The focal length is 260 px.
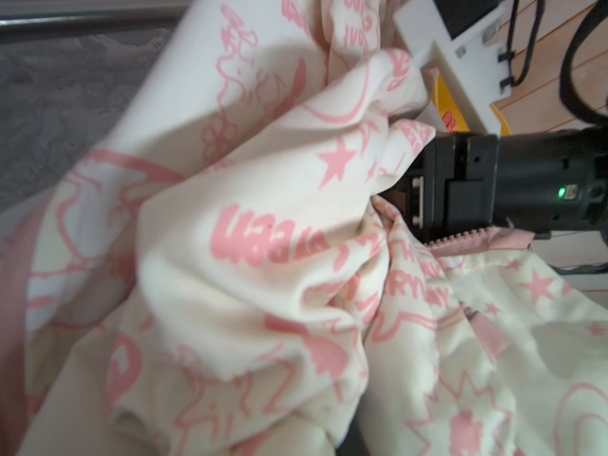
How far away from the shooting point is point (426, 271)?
0.097 meters

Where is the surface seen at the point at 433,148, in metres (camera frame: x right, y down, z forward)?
(0.066, -0.038, 0.126)

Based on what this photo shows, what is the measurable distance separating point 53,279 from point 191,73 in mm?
58

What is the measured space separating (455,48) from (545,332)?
0.131 m

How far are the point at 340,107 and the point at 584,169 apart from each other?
5.51 inches

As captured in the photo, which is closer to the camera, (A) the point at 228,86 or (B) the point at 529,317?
(A) the point at 228,86

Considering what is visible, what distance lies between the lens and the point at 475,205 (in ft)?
0.411

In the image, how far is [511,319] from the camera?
105 millimetres

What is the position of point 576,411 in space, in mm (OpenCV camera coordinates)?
(97, 61, 82)

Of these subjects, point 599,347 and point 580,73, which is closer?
point 599,347

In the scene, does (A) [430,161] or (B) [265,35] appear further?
(A) [430,161]

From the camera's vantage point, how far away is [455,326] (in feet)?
0.282

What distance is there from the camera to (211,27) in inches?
2.89

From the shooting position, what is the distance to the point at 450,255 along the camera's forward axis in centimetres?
12.1

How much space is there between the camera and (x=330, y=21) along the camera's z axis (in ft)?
0.343

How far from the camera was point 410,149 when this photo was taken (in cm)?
10.5

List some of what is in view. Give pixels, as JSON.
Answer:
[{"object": "cream jacket", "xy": [239, 198]}]

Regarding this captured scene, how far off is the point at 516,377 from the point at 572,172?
102 mm
